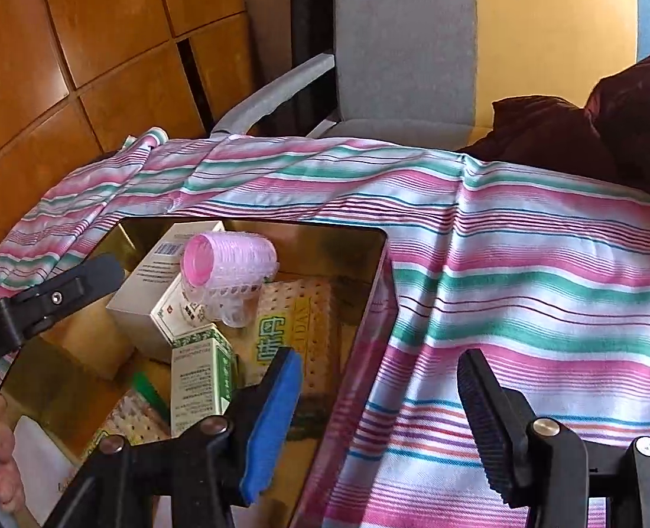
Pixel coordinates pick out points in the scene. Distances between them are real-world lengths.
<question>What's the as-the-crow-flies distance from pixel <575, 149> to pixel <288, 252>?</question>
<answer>32.7 cm.</answer>
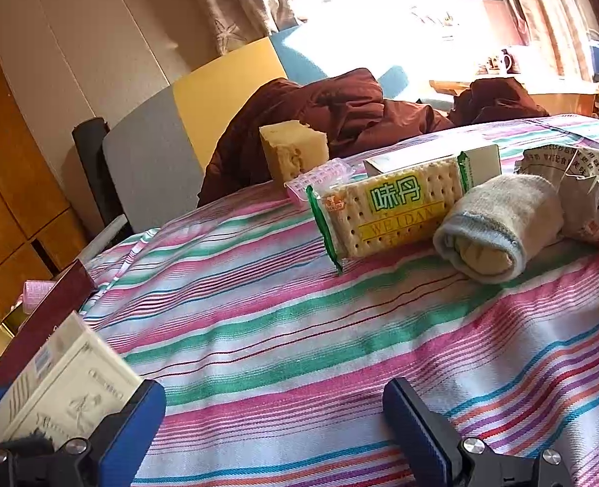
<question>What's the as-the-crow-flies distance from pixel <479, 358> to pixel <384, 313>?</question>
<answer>5.7 cm.</answer>
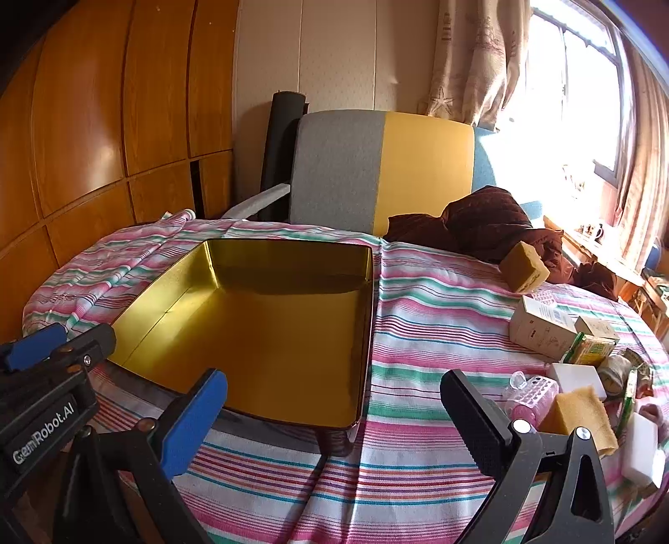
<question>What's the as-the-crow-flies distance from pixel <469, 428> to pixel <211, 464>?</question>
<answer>18.7 cm.</answer>
